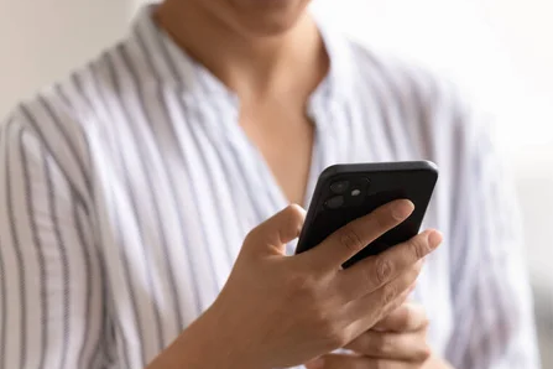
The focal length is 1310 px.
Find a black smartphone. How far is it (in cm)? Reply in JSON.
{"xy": [365, 198], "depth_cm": 81.5}
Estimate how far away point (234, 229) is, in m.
0.98
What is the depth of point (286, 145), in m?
1.02
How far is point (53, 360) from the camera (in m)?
0.91
